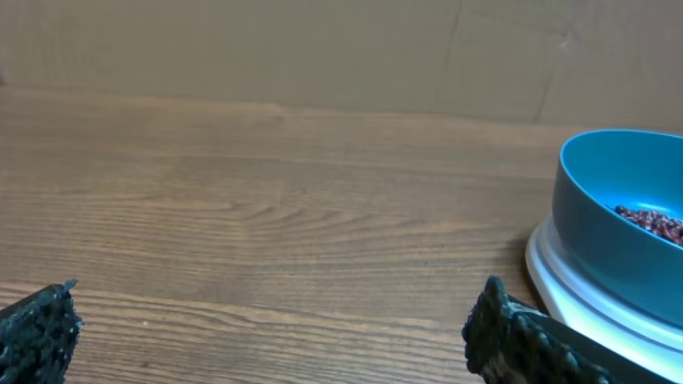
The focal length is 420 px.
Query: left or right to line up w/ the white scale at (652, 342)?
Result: Right.
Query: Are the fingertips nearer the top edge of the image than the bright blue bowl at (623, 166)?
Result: No.
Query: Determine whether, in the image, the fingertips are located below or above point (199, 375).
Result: Above.
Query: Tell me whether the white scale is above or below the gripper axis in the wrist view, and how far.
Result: Down by 138mm.
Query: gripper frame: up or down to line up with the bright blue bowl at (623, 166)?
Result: Down.
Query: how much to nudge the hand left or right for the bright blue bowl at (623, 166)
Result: Right by 279mm.
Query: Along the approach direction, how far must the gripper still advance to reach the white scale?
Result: Approximately 108mm.
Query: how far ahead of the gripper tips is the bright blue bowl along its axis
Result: Approximately 231mm.
